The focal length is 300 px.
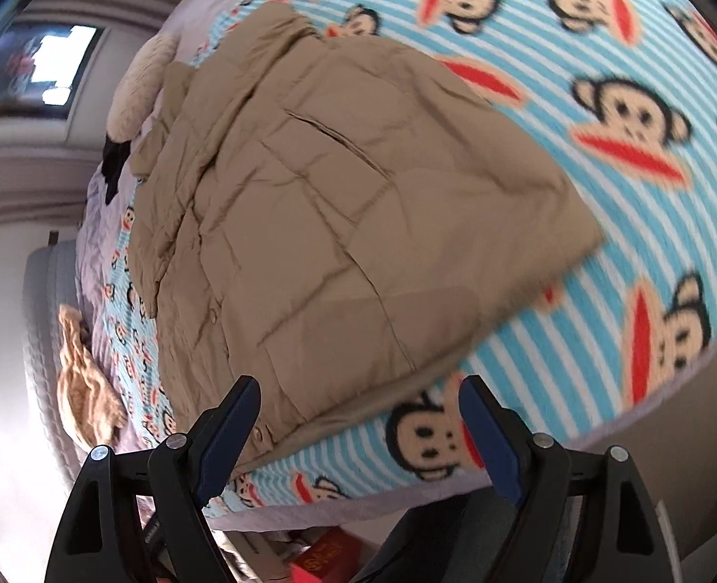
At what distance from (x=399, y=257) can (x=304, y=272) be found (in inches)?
2.64

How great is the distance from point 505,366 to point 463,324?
0.127 feet

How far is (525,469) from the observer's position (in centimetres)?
5.9

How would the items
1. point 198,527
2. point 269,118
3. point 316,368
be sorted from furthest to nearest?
point 269,118
point 316,368
point 198,527

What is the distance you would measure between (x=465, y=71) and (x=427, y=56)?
3.0cm

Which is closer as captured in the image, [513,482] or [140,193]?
[513,482]

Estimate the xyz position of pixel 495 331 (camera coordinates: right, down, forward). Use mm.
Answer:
(73, 21, 145)

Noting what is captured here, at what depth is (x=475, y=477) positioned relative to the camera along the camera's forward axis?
0.546 ft

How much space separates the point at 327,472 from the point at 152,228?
432 millimetres

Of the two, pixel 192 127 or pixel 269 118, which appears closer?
pixel 269 118

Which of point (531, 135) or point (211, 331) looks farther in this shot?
point (211, 331)

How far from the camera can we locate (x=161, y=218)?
359mm

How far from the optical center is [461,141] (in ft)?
0.440

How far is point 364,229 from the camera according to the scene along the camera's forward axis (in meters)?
0.171

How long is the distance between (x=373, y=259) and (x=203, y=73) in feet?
1.272

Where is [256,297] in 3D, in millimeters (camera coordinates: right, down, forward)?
(-78, 4, 219)

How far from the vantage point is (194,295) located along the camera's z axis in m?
0.292

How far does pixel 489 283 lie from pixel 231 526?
0.588 m

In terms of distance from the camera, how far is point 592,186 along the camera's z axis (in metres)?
0.114

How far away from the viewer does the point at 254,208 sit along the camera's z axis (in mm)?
224

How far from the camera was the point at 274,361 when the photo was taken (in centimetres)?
20.7

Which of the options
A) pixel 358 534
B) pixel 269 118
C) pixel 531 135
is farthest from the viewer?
pixel 358 534

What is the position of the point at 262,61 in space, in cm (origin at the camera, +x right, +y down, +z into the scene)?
(-10.0, -24.2, 23.1)
